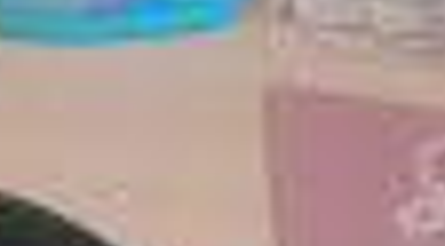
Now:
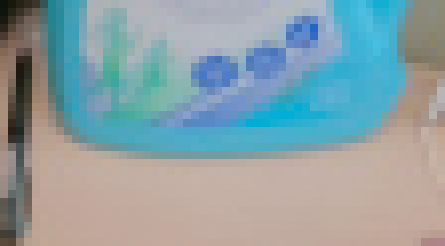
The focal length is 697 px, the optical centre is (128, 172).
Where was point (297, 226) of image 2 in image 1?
[168, 81]
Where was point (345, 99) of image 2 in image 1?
out of view
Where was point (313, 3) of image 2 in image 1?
out of view
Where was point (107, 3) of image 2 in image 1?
out of view
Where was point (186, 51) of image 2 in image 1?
out of view
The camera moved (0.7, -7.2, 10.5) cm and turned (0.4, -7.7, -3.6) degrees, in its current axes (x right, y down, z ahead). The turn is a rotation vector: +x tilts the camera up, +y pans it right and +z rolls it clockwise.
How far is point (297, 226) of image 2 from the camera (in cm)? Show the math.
Match in image 1: (168, 81)
Lens distortion: too large to triangulate
Estimated depth ≈ 30.1 cm
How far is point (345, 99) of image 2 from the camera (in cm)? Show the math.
Match in image 1: out of view, so can't triangulate
Estimated depth ≈ 32.2 cm
